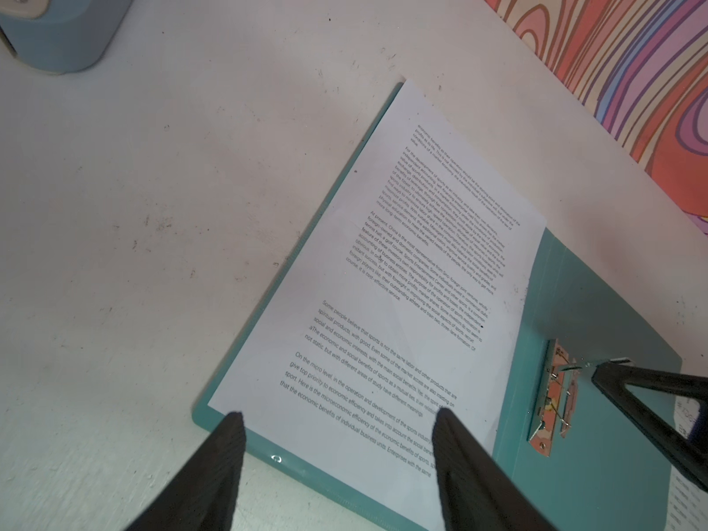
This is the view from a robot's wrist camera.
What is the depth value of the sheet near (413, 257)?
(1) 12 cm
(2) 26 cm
2
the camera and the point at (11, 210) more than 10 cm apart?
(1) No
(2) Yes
2
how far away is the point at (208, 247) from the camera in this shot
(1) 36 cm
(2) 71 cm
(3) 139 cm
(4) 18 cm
4
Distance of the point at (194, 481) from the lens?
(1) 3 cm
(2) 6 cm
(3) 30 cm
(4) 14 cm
2
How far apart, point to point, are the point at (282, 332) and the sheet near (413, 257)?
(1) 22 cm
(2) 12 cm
2
